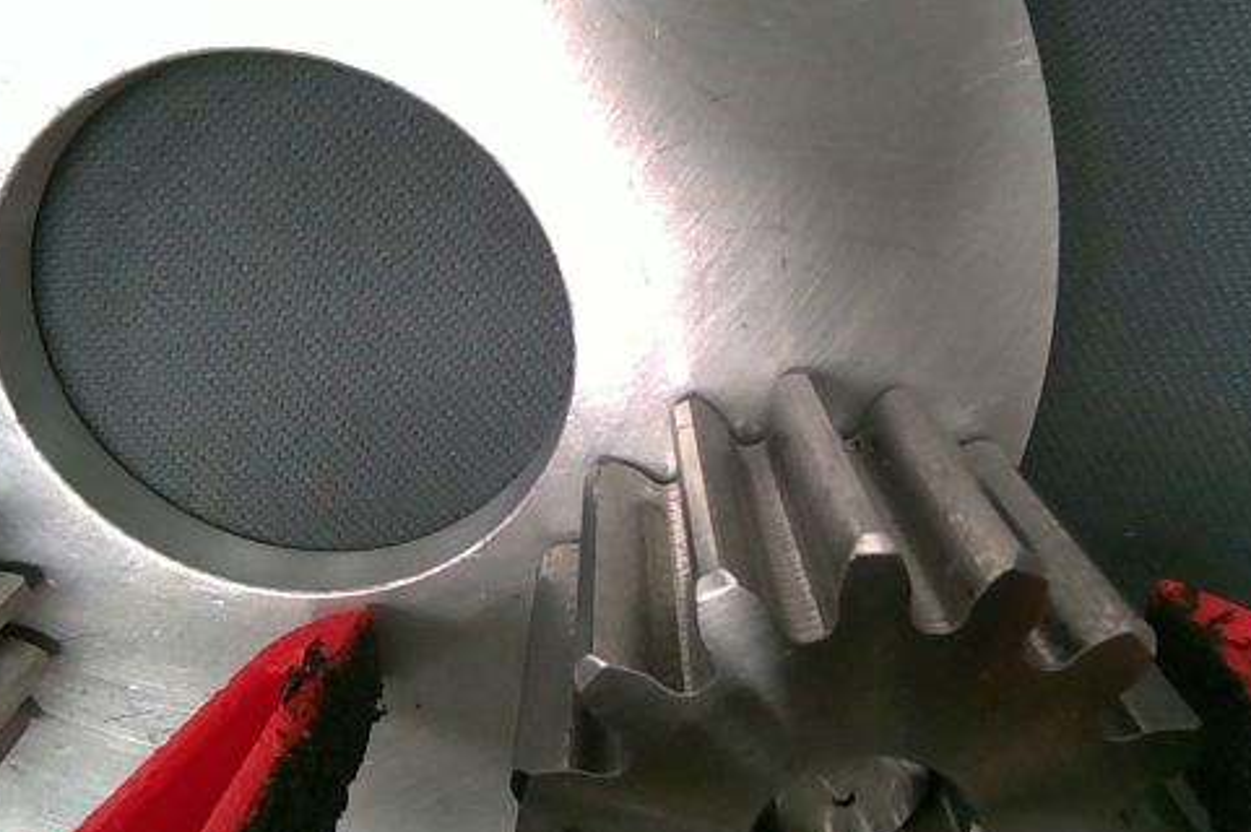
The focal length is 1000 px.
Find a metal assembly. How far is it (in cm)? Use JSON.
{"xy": [854, 734], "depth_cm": 7.1}
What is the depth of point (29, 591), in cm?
9.4
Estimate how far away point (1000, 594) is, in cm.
6.7
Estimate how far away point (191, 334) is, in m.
0.093
